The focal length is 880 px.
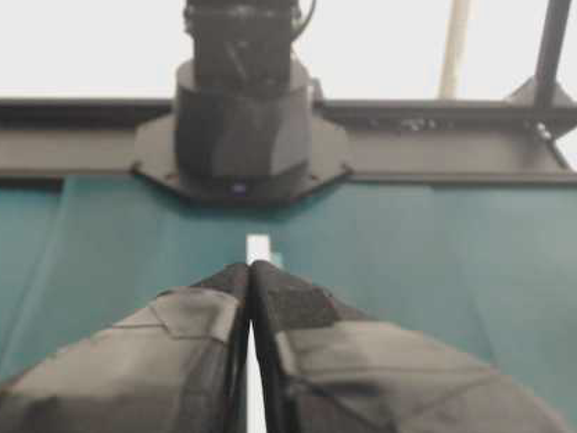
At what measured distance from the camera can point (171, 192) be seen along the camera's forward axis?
0.633m

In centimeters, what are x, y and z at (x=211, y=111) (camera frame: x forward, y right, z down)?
(61.8, -5.4, -7.3)

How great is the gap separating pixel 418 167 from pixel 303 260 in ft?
0.576

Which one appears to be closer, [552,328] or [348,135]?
[552,328]

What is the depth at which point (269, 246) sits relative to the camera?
59.3cm

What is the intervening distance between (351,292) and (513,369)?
0.352 feet

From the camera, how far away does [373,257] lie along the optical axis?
58.9 centimetres

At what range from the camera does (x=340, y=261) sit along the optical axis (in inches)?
23.02

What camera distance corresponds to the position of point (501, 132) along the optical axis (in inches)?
30.66

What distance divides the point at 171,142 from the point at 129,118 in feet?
0.305

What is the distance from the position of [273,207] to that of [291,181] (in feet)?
0.090

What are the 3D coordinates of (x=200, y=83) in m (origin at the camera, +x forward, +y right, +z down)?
(0.621, -0.062, -0.093)

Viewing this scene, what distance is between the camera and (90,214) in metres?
0.627

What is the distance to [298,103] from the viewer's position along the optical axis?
0.639 metres

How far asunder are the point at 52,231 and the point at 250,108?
0.162 m

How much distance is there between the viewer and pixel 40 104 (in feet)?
2.475

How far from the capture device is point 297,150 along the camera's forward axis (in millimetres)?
661

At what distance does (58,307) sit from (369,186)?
0.261m

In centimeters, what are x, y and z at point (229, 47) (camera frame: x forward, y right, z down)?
(60.3, -4.0, -11.5)
